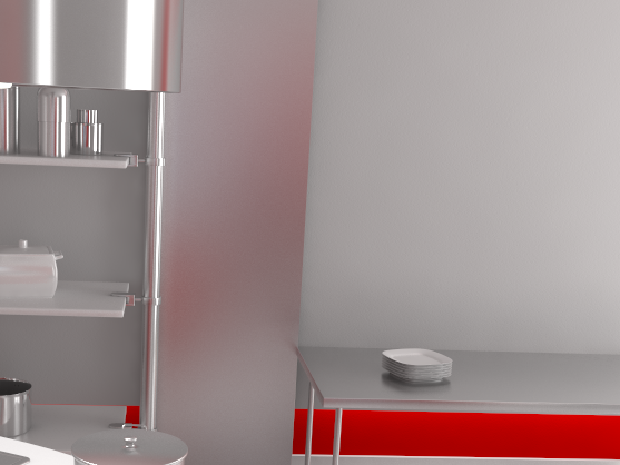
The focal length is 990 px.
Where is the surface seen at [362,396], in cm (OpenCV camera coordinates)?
(18, 56, 334)

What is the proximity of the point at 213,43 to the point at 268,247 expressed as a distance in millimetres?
806

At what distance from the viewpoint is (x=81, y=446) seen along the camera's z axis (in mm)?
1554

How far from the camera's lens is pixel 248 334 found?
394 cm

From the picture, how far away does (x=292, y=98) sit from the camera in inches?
151

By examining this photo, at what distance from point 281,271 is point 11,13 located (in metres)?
2.64

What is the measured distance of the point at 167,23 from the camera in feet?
5.07

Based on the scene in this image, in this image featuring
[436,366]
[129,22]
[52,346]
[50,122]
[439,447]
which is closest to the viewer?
[129,22]

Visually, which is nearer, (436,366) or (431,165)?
(436,366)

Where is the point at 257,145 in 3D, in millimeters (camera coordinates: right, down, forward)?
(-204, -335, 3845)

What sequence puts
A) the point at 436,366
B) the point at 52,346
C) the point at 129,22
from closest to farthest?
the point at 129,22, the point at 436,366, the point at 52,346

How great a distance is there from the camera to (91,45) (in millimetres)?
1403

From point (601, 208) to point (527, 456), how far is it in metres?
1.23

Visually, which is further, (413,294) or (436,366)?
(413,294)

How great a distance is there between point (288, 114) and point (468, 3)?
32.4 inches

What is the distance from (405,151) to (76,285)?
4.60 ft

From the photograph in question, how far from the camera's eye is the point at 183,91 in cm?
378

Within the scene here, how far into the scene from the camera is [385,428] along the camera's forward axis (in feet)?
14.6

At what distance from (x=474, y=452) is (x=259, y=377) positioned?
120 centimetres

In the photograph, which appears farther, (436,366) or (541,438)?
(541,438)

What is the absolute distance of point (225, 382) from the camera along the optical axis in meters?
3.95

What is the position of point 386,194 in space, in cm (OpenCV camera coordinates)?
(31, -15, 401)

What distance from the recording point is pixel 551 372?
12.6 feet
